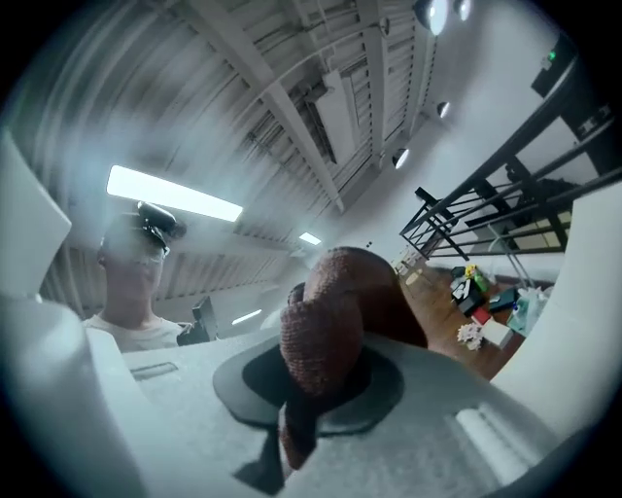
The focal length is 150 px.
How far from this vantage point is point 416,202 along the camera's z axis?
12.396ft

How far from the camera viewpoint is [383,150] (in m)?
3.259

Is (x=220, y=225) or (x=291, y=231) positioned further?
(x=291, y=231)

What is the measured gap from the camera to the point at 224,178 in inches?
61.67

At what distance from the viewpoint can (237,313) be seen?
4.224 metres

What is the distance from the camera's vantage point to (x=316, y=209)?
3933mm

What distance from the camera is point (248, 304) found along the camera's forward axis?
469.7 cm

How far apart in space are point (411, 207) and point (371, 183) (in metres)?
1.447

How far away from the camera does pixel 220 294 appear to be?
10.251ft

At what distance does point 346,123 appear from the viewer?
70.02 inches

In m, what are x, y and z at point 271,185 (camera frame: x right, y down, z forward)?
(-0.662, -1.057, 2.226)

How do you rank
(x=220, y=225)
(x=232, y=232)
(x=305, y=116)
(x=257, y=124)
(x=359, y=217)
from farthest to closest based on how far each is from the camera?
(x=359, y=217) > (x=232, y=232) > (x=220, y=225) > (x=305, y=116) > (x=257, y=124)

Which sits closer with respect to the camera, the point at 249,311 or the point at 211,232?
the point at 211,232

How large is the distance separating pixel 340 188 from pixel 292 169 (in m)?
2.097

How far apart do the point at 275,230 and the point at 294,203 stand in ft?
2.388

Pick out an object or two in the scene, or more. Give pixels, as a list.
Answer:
- bunched brown cloth [326,306]

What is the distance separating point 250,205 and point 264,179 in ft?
1.578

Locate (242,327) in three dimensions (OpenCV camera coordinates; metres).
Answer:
(-2.412, 2.648, 4.464)
